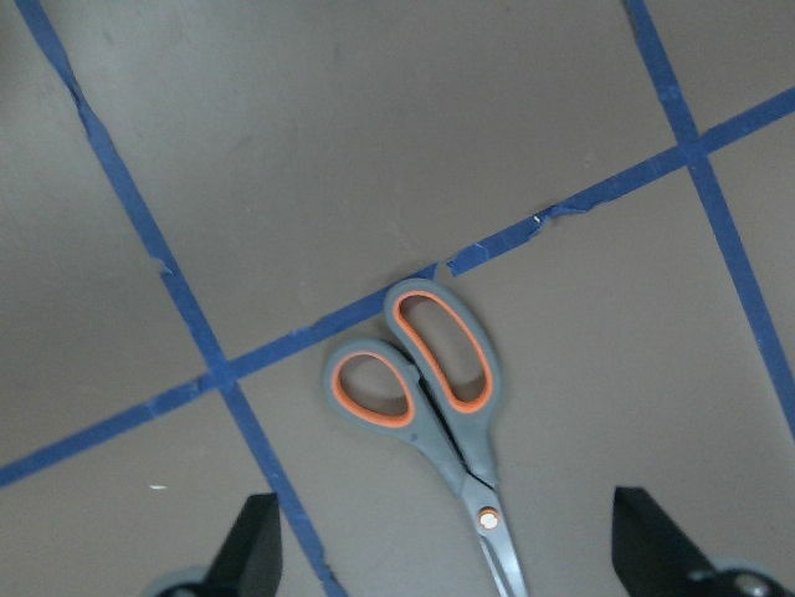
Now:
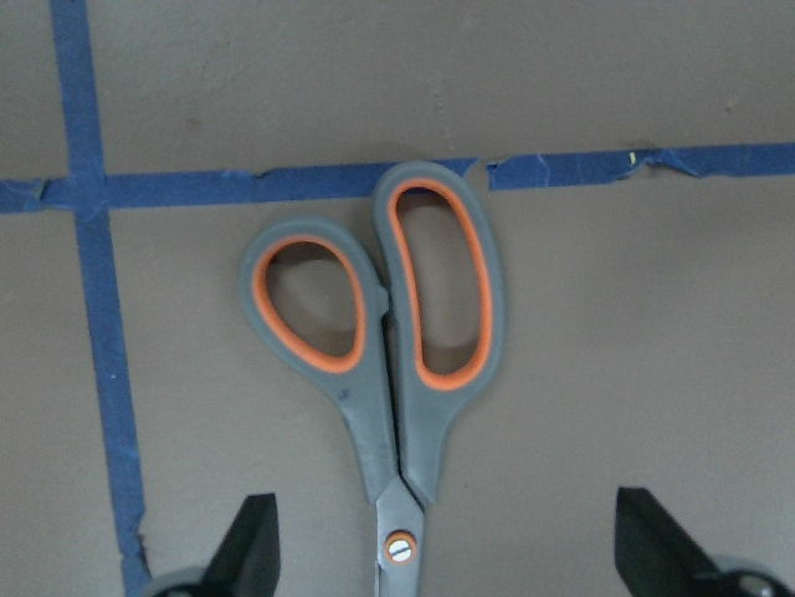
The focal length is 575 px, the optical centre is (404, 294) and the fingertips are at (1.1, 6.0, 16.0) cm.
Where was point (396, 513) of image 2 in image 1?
[477, 498]
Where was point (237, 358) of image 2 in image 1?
[342, 438]
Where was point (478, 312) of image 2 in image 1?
[477, 356]
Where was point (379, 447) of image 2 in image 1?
[449, 461]
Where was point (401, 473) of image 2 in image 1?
[470, 472]
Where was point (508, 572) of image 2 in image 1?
[569, 511]
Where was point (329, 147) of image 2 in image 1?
[347, 293]
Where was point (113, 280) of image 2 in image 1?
[255, 419]
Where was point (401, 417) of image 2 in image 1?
[455, 437]
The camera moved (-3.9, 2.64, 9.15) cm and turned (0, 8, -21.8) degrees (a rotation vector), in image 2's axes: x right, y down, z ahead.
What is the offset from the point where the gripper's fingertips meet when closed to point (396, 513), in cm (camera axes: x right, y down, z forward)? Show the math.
Match in image 1: (477, 498)
Lens distortion: small
With the camera's turn undone = (477, 498) rotated by (0, -8, 21.8) degrees = (317, 496)
Parallax in x = 317 - 396 = -79 px
Pixels from centre = 317 - 404 = -87 px
Depth = (focal length × move right - pixels from centre × move ahead) / parallax = (575 × (-3.9) - (-87) × 9.15) / (-79) = (-2242.5 - (-796.05)) / (-79) = -1446.45 / (-79) = 18.3 cm
Right of the camera = (x - centre x) × depth / focal length = (396 - 404) × 18.3 / 575 = -0.3 cm
Down from the camera = (y - centre y) × depth / focal length = (513 - 294) × 18.3 / 575 = 7.0 cm
Offset = (right, down, depth) - fingertips = (-0.3, 7.0, 18.3) - (1.1, 6.0, 16.0) = (-1.4, 1.0, 2.3) cm
Is that point where the fingertips would close? no
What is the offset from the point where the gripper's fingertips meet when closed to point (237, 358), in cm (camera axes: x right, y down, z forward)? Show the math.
Match in image 1: (342, 438)
Lens distortion: small
With the camera's turn undone = (342, 438) rotated by (0, -8, 21.8) degrees = (210, 393)
Parallax in y = 393 - 358 = 35 px
Pixels from centre = 393 - 294 = 99 px
Depth = (focal length × move down - pixels from centre × move ahead) / parallax = (575 × 2.64 - 99 × 9.15) / 35 = (1518 - 905.85) / 35 = 612.15 / 35 = 17.5 cm
Right of the camera = (x - centre x) × depth / focal length = (237 - 404) × 17.5 / 575 = -5.1 cm
Down from the camera = (y - centre y) × depth / focal length = (358 - 294) × 17.5 / 575 = 1.9 cm
Offset = (right, down, depth) - fingertips = (-5.1, 1.9, 17.5) - (1.1, 6.0, 16.0) = (-6.2, -4.1, 1.5) cm
Is that point where the fingertips would close? no
